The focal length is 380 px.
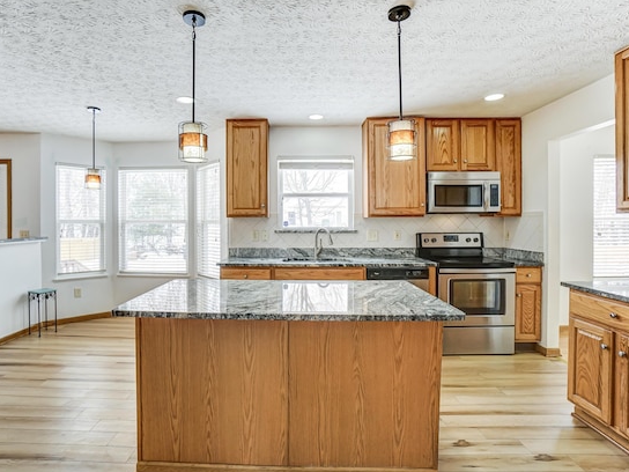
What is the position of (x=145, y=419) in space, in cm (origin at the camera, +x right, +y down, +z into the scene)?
(-84, 91, 185)

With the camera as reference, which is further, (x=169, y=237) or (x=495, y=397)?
(x=169, y=237)

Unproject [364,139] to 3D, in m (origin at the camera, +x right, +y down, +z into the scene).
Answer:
(0.54, -1.05, 4.14)

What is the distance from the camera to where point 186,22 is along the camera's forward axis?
2.07m

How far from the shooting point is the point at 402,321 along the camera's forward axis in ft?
5.58

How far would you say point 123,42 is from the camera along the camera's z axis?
2.31 meters

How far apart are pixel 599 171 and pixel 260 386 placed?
4.61 meters

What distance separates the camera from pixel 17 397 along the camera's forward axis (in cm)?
263

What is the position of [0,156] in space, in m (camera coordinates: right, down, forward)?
(-3.86, -0.97, 4.43)

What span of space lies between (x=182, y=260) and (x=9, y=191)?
2223 mm

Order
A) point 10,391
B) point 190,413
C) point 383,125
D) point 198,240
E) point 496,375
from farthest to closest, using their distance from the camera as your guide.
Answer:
point 198,240, point 383,125, point 496,375, point 10,391, point 190,413

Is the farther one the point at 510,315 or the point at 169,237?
the point at 169,237

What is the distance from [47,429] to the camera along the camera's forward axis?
223 cm

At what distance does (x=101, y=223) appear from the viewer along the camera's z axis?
501 cm

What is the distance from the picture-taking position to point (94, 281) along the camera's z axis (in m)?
4.94

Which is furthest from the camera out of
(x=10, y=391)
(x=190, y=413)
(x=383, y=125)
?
(x=383, y=125)

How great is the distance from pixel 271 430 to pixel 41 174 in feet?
14.5

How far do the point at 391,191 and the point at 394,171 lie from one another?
8.2 inches

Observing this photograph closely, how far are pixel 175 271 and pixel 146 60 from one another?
3.11m

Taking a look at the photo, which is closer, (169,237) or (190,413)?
(190,413)

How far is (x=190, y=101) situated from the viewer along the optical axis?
3.42m

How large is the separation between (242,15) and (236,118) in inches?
76.5

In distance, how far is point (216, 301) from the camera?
73.4 inches
